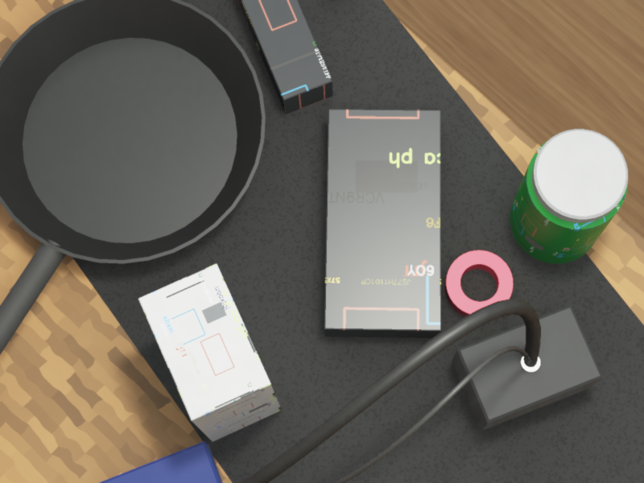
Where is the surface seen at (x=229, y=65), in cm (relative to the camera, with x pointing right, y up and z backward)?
(-8.0, 15.1, -121.1)

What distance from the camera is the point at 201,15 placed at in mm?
1201

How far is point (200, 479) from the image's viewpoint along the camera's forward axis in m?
1.116

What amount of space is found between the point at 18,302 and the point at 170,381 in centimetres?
14.2

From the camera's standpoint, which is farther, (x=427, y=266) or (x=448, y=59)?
(x=448, y=59)

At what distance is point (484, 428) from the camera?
1140mm

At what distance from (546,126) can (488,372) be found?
1022mm

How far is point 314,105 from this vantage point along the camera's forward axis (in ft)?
4.024

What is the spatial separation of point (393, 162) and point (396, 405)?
0.661 feet

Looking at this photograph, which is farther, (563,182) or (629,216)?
(629,216)

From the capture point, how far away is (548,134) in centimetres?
206.6

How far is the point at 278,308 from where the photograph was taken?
118.5 centimetres

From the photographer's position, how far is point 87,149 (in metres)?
1.217

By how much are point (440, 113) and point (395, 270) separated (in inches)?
6.20

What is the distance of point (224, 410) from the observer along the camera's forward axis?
1.028 meters

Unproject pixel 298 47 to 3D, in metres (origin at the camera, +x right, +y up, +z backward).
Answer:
(-0.020, 0.165, -1.198)

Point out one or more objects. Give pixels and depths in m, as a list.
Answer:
- pan [122,135]: 1.220 m

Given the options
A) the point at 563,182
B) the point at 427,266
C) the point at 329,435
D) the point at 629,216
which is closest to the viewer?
the point at 329,435
